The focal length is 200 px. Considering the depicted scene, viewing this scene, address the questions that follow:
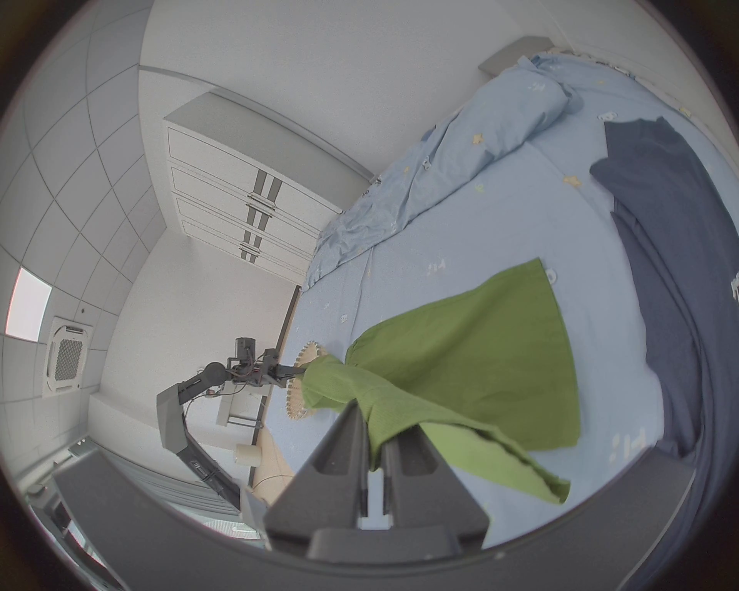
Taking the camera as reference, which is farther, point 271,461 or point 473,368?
point 271,461

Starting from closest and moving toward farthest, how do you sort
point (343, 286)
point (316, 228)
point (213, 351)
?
point (343, 286) → point (316, 228) → point (213, 351)

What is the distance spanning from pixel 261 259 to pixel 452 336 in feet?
7.805

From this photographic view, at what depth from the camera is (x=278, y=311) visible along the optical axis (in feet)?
11.180

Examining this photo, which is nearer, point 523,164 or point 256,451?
point 523,164

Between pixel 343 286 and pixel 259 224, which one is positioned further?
pixel 259 224

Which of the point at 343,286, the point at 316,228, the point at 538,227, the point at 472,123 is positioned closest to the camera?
the point at 538,227

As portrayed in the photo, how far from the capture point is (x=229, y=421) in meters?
2.459

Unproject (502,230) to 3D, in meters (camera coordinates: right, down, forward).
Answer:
(0.259, -0.126, 0.328)

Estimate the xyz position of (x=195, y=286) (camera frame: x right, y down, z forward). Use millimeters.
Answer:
(-2912, -152, 2708)

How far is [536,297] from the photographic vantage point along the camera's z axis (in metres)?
0.238

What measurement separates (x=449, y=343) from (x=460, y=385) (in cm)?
7.2

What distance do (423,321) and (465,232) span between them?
0.221 metres

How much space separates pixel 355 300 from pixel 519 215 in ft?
1.798

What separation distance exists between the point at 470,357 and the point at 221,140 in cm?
168.2

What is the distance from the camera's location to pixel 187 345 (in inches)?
97.25

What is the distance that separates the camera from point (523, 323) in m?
0.242

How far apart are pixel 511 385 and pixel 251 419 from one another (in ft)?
12.733

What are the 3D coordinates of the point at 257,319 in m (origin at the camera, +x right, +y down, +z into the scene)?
(-1.932, 0.414, 3.199)

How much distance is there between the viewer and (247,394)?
9.222 ft

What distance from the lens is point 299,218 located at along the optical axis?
1.487 m

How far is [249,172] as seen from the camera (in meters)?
1.109

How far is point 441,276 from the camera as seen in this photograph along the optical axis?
421mm
